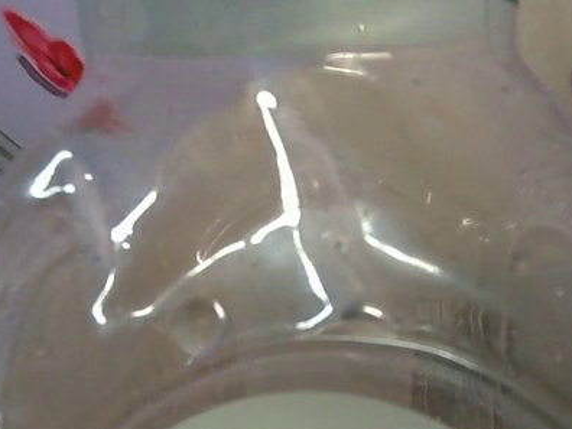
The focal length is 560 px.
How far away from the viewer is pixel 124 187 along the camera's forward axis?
13.8 centimetres

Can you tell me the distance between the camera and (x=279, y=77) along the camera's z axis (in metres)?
0.151

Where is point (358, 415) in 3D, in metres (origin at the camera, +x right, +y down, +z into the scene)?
(0.006, 0.015, 0.041)

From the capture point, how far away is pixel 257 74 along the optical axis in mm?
152

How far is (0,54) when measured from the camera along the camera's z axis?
51.9cm

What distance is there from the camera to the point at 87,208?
0.439 ft

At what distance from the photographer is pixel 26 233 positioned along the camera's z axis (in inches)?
5.15

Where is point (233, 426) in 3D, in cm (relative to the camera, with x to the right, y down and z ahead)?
(-0.4, 1.6, 4.2)

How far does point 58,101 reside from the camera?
0.550m

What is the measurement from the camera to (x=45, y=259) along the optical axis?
129 millimetres

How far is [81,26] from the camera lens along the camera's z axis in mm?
424
